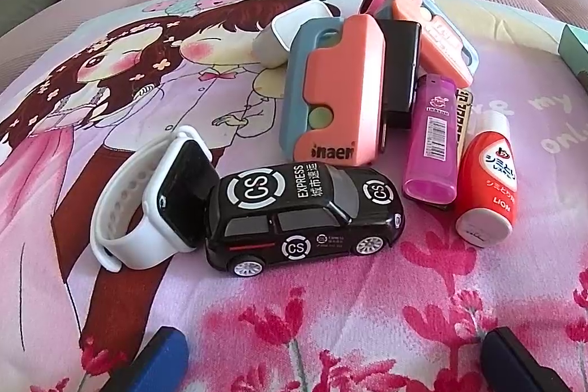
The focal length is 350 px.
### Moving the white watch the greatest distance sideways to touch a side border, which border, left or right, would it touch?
right

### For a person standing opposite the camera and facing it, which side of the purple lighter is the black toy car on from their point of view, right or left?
right

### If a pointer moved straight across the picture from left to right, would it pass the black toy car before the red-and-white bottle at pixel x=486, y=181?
yes

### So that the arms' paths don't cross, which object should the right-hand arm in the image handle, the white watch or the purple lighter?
the purple lighter

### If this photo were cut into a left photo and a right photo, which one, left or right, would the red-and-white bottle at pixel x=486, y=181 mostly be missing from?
left

